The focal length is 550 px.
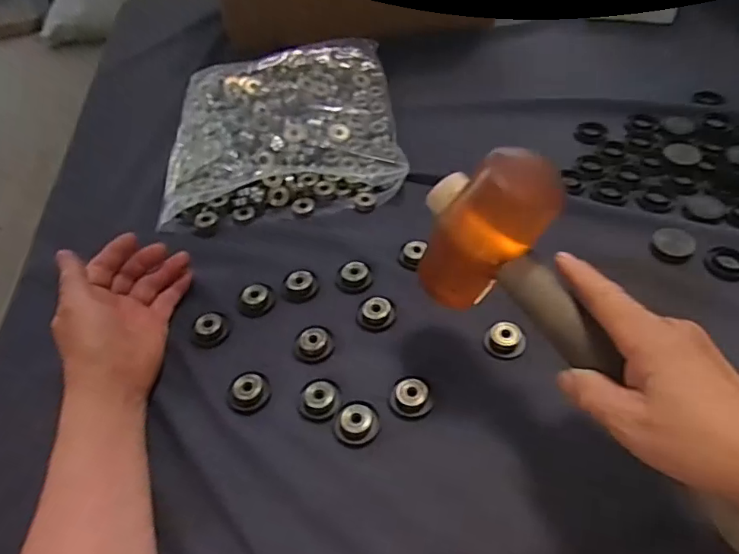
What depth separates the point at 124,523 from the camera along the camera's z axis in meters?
0.34

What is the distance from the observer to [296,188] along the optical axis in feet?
1.86

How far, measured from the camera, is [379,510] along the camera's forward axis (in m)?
0.36

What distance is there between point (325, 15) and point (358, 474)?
0.61 metres

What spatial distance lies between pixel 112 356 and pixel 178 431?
7.1cm

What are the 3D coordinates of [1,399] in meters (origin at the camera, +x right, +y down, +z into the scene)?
(-0.292, 0.097, 0.435)

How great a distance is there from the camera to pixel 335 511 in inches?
14.07

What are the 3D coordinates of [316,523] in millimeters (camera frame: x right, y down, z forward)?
(-34, 158, 352)

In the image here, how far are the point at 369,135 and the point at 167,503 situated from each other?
413 mm

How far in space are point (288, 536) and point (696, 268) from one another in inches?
15.18

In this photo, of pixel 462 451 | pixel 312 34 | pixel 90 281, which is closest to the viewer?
pixel 462 451

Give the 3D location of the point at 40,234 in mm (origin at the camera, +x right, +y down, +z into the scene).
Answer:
(-363, -47, 605)

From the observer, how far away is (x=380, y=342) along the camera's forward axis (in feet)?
1.45

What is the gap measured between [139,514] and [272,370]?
134 millimetres

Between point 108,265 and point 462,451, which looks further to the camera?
point 108,265

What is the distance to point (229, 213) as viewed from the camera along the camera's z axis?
1.863 feet

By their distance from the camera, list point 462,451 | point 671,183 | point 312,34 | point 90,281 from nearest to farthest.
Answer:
point 462,451 → point 90,281 → point 671,183 → point 312,34

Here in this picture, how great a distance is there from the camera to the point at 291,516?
0.35 meters

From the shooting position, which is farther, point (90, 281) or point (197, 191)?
point (197, 191)

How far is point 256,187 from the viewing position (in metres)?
0.57

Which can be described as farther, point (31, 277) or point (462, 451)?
point (31, 277)

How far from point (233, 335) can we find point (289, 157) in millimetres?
219

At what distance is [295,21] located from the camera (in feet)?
2.44
